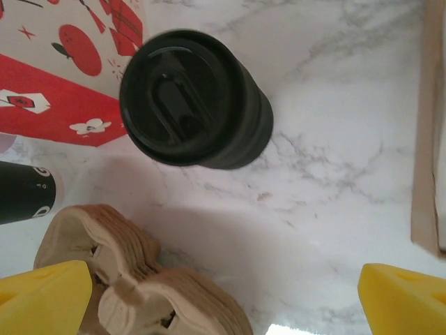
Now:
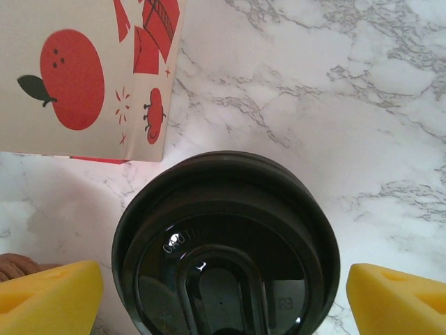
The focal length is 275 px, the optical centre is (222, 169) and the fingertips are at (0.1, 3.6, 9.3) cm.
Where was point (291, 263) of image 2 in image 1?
[197, 59]
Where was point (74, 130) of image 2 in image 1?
[88, 75]
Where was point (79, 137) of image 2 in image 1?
[92, 79]
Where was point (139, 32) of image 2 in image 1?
[114, 32]
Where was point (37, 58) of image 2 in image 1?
[57, 36]
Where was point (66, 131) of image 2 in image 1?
[83, 74]
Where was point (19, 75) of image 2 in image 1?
[51, 41]
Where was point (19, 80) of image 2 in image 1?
[52, 44]
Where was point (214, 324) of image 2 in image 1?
[175, 114]
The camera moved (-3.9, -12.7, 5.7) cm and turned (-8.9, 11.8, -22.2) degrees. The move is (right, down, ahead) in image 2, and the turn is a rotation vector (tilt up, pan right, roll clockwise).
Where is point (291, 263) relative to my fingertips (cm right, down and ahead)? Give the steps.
Match in image 1: (197, 59)
Lens distortion: small
With the camera's turn undone = (197, 59) rotated by (8.9, -11.8, 22.2) degrees = (193, -10)
Parallax in y = -10 - 263 = -273 px
Pixels from centre = -10 - 169 = -179 px
Depth = (focal length * move down - pixels from centre * move ahead) / parallax = (275 * (-12.7) - (-179) * 5.7) / (-273) = (-3492.5 - (-1020.3)) / (-273) = -2472.2 / (-273) = 9.1 cm
Right of the camera = (x - centre x) * depth / focal length = (291 - 222) * 9.1 / 275 = 2.3 cm
Down from the camera = (y - centre y) * depth / focal length = (263 - 169) * 9.1 / 275 = 3.1 cm
From the fingertips = (right, down, depth) - fingertips = (2.3, 3.1, 9.1) - (0.1, 3.6, 9.3) = (2.2, -0.5, -0.2) cm
Between the fingers? maybe
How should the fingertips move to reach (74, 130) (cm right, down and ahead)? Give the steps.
Match in image 1: (88, 75)
Lens distortion: small
With the camera's turn undone = (88, 75) rotated by (8.9, -11.8, 22.2) degrees = (62, -58)
Parallax in y = -58 - 130 = -188 px
Pixels from centre = -58 - 169 = -227 px
Depth = (focal length * move down - pixels from centre * move ahead) / parallax = (275 * (-12.7) - (-227) * 5.7) / (-188) = (-3492.5 - (-1293.9)) / (-188) = -2198.6 / (-188) = 11.7 cm
Right of the camera = (x - centre x) * depth / focal length = (74 - 222) * 11.7 / 275 = -6.3 cm
Down from the camera = (y - centre y) * depth / focal length = (130 - 169) * 11.7 / 275 = -1.7 cm
From the fingertips = (right, down, depth) - fingertips = (-6.3, -1.7, 11.7) - (0.1, 3.6, 9.3) = (-6.4, -5.3, 2.4) cm
Between the fingers? no
